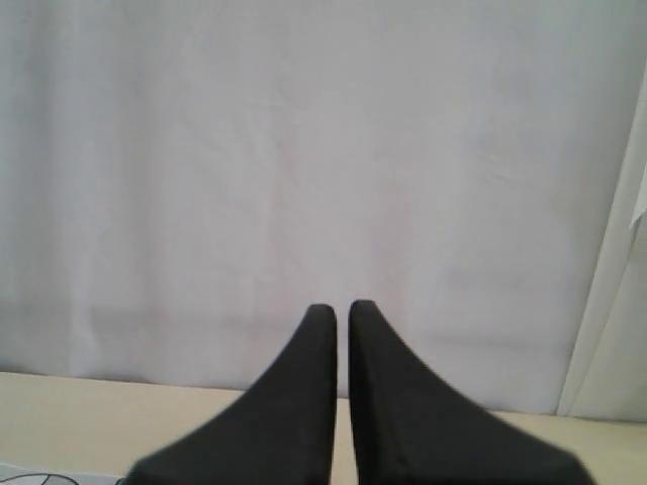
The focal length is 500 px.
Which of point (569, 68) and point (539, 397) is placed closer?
point (569, 68)

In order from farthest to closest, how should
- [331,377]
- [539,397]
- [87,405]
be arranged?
[539,397]
[87,405]
[331,377]

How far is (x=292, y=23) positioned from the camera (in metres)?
0.65

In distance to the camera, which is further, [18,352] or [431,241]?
[18,352]

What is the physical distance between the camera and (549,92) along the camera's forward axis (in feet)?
2.15

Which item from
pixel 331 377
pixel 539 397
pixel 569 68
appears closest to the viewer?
pixel 331 377

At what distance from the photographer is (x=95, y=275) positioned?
0.73m

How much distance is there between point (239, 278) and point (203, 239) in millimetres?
75

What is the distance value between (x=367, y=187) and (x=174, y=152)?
272 millimetres

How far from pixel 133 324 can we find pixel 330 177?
1.201ft

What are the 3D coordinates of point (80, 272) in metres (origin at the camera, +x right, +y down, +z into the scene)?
(-0.353, 0.072, 0.732)

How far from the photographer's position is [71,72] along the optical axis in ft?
2.22

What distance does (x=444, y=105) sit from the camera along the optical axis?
66.4cm

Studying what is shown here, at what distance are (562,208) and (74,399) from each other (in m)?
0.73

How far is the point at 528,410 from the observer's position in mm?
746

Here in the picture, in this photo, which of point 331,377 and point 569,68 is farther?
point 569,68

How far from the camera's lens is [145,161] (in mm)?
697

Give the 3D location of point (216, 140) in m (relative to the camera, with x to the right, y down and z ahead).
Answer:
(-0.145, -0.113, 0.687)

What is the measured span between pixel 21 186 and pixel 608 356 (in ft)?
2.83

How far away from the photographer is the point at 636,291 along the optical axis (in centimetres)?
68.6

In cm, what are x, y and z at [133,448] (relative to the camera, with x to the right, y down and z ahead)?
(-22.8, 27.3, 61.0)

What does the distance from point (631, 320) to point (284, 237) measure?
496 mm

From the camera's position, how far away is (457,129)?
67.0 centimetres
